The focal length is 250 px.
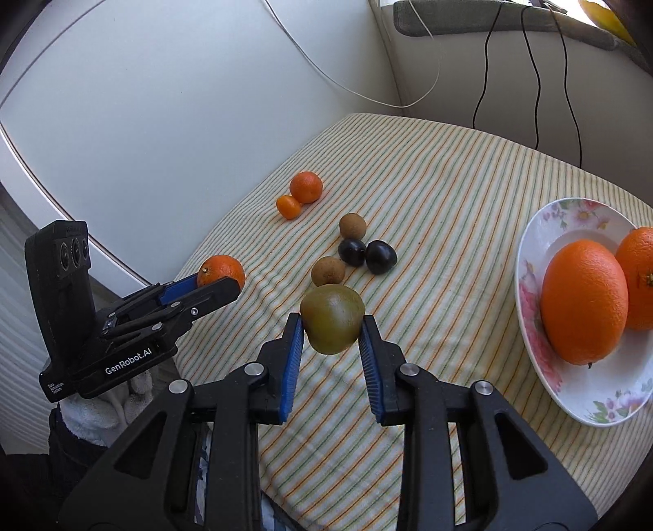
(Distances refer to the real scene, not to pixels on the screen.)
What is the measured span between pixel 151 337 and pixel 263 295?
0.125 metres

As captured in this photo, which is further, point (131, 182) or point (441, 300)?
point (131, 182)

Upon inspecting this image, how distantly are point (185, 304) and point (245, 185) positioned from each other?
0.819 ft

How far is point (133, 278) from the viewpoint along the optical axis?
0.876 ft

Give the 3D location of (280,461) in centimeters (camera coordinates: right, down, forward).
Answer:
(-3.3, 14.0, 13.0)

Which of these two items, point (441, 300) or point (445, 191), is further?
point (445, 191)

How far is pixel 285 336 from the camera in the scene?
0.096 meters

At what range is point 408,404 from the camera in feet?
0.208

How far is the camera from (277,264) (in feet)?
0.784

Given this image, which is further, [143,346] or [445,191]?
[445,191]

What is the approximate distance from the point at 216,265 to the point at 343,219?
11.2cm

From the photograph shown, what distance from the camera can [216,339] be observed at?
0.696ft

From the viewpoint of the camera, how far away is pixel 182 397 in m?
0.057

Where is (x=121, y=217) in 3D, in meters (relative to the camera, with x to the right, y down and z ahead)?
(-0.258, -0.052, 0.233)

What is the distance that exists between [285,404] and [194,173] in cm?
31.4

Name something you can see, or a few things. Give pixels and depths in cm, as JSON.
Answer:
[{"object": "green fruit", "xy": [333, 319], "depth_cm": 10.4}, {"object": "plate", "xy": [531, 323], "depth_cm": 10.7}]

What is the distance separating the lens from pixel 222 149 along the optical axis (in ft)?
0.971

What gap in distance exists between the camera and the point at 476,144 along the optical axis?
241 mm
